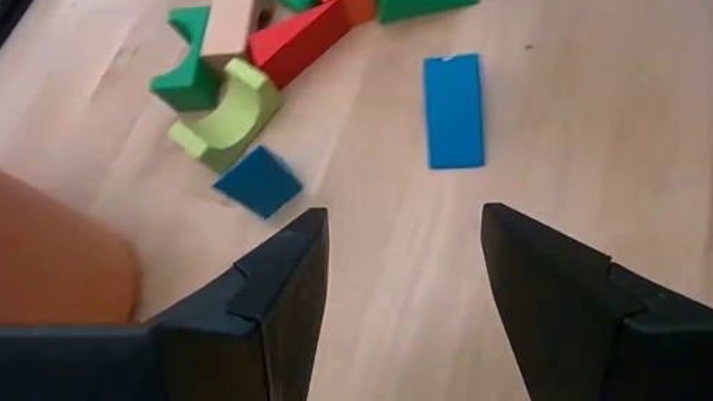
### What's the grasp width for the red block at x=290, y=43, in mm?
About 31 mm, judging by the image.

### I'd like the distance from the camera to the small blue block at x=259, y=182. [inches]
Roughly 9.1 in.

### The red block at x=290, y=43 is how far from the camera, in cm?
26.7 cm or so.

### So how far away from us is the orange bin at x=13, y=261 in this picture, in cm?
The orange bin at x=13, y=261 sits about 17.3 cm away.

